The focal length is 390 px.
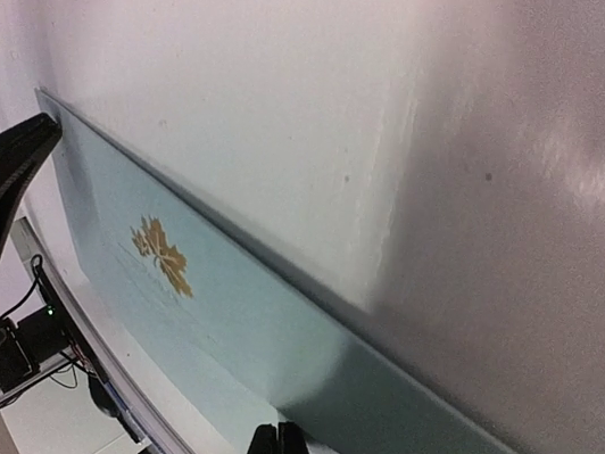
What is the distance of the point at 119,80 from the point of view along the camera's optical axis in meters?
0.08

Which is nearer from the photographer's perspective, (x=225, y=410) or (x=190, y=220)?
(x=190, y=220)

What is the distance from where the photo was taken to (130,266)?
134 millimetres

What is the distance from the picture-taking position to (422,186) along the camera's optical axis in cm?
4.2

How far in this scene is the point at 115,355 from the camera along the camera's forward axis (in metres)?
0.32

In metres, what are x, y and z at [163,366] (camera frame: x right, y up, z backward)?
(-0.066, -0.067, -0.170)

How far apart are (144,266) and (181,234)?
0.04m

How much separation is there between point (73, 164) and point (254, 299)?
0.11 m

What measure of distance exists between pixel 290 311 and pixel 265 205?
0.066ft

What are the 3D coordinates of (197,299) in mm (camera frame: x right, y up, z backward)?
(-28, -19, -99)

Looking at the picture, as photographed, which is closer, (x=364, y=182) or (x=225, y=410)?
(x=364, y=182)

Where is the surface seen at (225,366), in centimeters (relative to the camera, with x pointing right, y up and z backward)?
(-2.2, -4.1, -10.7)

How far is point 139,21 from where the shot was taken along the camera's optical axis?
67 millimetres

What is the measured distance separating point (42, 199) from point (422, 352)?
1.010 feet

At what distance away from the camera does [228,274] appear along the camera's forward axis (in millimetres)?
80

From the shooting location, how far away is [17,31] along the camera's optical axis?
0.475 ft

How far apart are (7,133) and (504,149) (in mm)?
152

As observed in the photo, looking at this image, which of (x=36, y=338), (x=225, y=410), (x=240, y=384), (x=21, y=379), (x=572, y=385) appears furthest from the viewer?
(x=36, y=338)

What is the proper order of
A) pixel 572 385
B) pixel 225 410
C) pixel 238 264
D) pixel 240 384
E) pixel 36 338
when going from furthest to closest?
pixel 36 338, pixel 225 410, pixel 240 384, pixel 238 264, pixel 572 385

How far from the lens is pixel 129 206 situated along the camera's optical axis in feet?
0.35

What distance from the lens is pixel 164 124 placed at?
7.5cm

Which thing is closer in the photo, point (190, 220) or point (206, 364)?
point (190, 220)

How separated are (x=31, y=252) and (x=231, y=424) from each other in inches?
20.12
